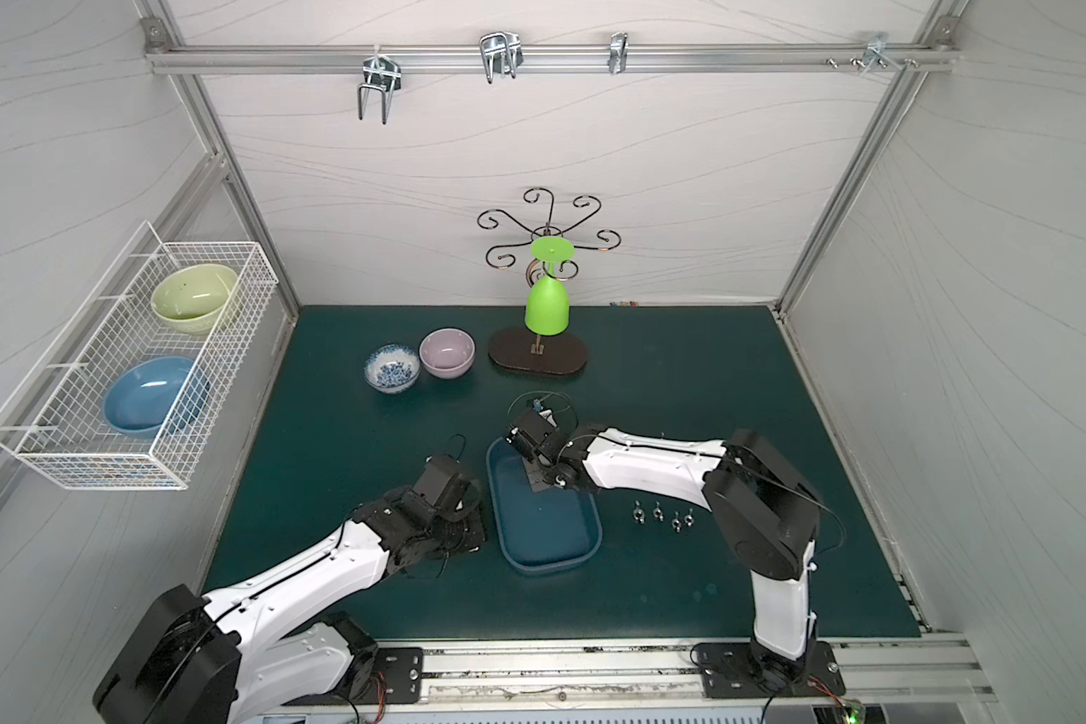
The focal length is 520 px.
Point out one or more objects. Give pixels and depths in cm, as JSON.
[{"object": "black metal cup stand", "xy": [516, 349], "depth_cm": 112.6}, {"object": "green plastic goblet", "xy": [548, 308], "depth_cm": 94.2}, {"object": "aluminium front base rail", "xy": [670, 670], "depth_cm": 77.1}, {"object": "pink bowl", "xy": [447, 352], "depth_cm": 110.5}, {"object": "blue patterned small bowl", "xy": [394, 368], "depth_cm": 110.7}]
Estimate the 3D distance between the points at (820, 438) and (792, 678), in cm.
50.6
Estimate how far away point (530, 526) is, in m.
0.89
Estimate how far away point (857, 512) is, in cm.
92.1
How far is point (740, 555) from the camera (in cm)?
52.9
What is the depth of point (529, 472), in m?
0.85
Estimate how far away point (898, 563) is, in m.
0.91
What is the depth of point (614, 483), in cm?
64.5
